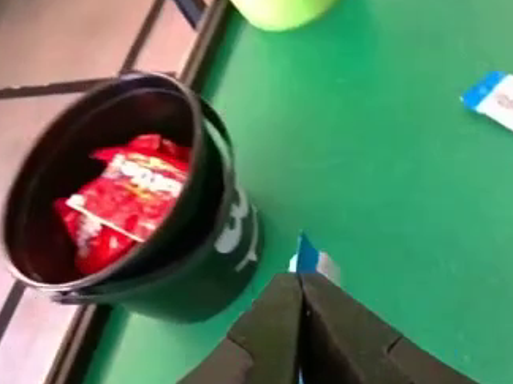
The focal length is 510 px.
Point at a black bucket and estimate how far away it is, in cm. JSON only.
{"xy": [179, 275], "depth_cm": 27.5}
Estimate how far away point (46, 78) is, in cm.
250.2
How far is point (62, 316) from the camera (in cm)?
165.4
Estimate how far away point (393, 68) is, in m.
0.38
